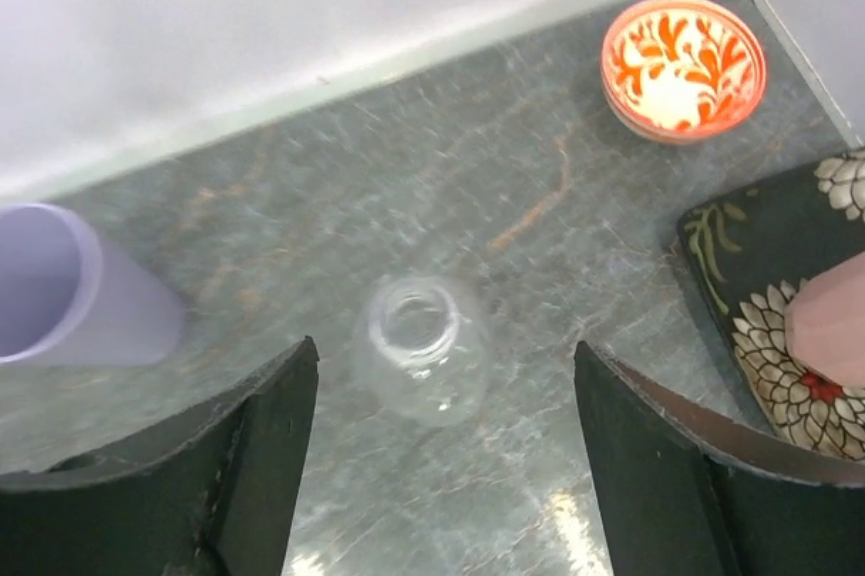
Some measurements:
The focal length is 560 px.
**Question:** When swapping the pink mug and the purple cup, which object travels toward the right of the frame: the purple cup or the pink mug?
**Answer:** the purple cup

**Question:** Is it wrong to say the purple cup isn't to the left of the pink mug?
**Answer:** yes

